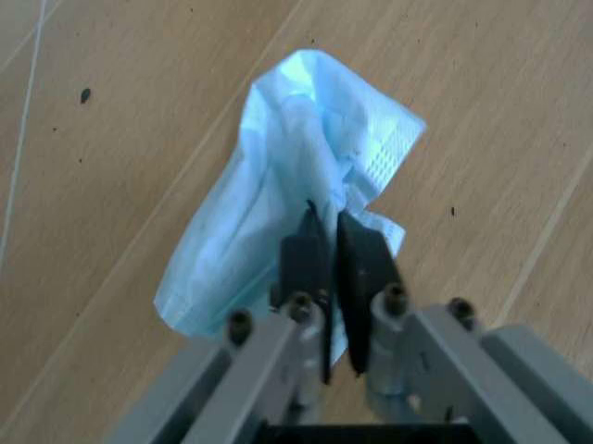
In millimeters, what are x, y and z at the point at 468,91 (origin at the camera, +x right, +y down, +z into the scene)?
(78, -45, 131)

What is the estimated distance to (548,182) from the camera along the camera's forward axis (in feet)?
0.389

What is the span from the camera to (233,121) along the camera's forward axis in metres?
0.149

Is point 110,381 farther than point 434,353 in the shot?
Yes

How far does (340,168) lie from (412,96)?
0.148 ft

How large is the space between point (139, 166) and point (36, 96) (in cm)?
8.4

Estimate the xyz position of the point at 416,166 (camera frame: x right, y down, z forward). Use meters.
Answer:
(0.053, -0.019, 0.129)

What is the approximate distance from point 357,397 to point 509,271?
69mm

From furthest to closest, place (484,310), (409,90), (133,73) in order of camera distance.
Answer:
(133,73) → (409,90) → (484,310)

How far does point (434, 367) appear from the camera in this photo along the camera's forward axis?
72mm

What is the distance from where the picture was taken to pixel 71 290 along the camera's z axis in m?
0.145

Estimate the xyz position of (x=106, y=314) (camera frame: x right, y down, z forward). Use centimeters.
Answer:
(-8.8, 3.1, 13.9)

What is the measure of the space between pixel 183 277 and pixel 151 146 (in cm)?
6.2

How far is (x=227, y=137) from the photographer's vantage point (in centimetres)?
14.7

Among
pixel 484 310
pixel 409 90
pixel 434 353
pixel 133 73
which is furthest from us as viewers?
pixel 133 73

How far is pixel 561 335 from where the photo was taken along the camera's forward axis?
10.8 cm

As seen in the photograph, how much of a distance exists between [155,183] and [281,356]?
10.9 centimetres

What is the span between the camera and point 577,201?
11.5 cm

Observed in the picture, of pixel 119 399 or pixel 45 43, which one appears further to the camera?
pixel 45 43

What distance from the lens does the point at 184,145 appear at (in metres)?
0.150

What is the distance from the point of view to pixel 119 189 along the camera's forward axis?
0.152 metres

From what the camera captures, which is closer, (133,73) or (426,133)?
(426,133)

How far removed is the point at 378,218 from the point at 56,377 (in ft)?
0.509
